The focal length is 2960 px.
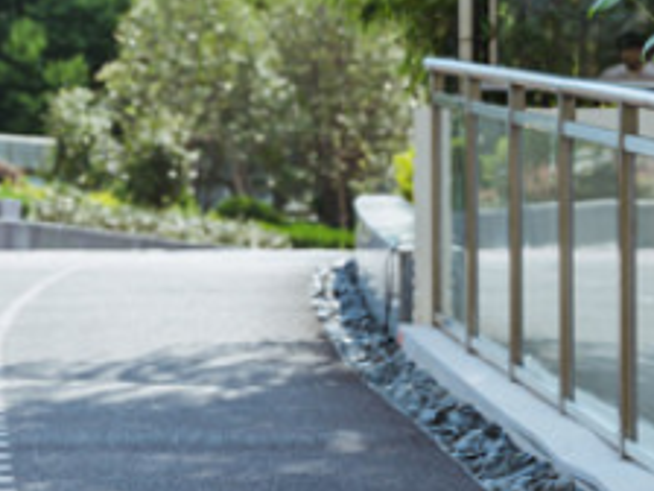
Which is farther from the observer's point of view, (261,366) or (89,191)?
(89,191)

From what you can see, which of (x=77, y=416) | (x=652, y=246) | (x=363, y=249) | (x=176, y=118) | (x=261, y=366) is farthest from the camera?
(x=176, y=118)

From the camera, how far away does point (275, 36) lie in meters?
47.0

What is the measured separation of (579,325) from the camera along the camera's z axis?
9.89 meters

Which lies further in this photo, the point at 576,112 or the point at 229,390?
the point at 229,390

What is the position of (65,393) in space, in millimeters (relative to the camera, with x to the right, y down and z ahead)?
(-1064, 600, 12103)

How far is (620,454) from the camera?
9207 millimetres

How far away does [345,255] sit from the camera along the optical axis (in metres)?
22.1

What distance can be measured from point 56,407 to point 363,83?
115 feet

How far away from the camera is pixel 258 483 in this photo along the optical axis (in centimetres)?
954

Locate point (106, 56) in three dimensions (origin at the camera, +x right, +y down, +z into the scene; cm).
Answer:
(-481, -410, 6443)

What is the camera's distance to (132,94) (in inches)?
1881

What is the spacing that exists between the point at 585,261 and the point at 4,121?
178 feet

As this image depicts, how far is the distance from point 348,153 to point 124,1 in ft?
59.9

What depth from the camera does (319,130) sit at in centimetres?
4625

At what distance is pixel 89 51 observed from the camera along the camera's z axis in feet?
211

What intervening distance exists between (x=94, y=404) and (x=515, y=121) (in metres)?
2.11

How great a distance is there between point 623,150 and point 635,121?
0.10 m

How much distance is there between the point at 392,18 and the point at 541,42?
137 centimetres

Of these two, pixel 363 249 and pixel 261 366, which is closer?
pixel 261 366

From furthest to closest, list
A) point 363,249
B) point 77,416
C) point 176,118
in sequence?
point 176,118
point 363,249
point 77,416

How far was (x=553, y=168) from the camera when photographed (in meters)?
10.1

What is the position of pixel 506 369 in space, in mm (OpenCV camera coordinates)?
(691, 477, 11408)
